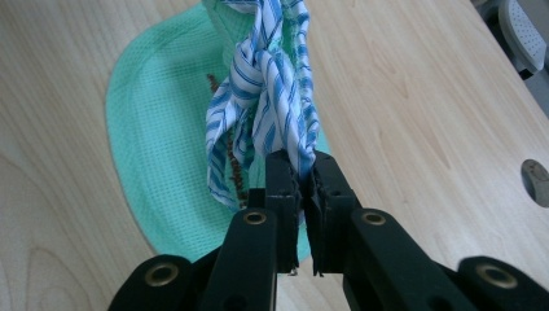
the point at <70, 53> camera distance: 16 cm
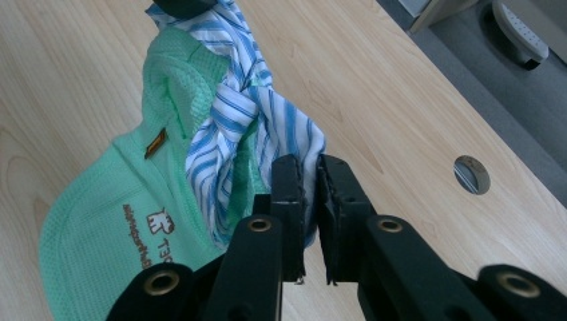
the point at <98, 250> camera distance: 22 cm
